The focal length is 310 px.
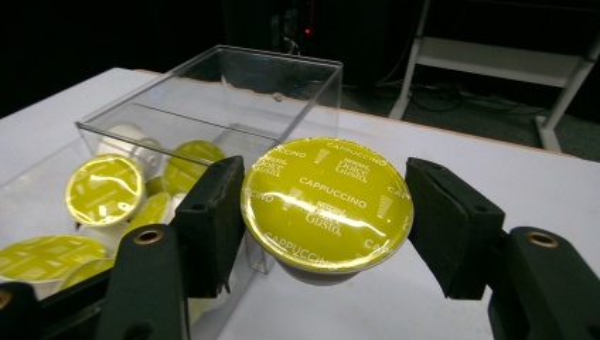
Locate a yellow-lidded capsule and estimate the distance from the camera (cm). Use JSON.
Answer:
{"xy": [327, 194], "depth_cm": 8.3}

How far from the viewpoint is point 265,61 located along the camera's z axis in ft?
1.115

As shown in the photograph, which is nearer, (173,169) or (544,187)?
(173,169)

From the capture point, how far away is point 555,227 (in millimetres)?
294

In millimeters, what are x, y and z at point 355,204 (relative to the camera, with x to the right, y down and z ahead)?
(15, 9, 81)

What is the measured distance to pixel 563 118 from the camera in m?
1.676

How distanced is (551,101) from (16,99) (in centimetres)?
244.5

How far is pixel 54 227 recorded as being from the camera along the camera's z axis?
223 millimetres

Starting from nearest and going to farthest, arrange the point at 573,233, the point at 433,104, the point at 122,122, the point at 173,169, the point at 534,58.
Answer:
the point at 173,169 → the point at 122,122 → the point at 573,233 → the point at 534,58 → the point at 433,104

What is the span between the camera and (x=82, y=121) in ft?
0.763

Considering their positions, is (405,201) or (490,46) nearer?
(405,201)

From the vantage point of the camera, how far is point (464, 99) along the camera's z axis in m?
1.793

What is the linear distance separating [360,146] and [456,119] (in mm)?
1748

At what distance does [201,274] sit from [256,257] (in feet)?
0.623

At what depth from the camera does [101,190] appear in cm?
20.9

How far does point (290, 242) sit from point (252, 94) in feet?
1.064

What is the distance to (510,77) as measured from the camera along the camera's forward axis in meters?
1.414

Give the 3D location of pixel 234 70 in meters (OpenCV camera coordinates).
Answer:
(-0.077, -0.118, 0.364)
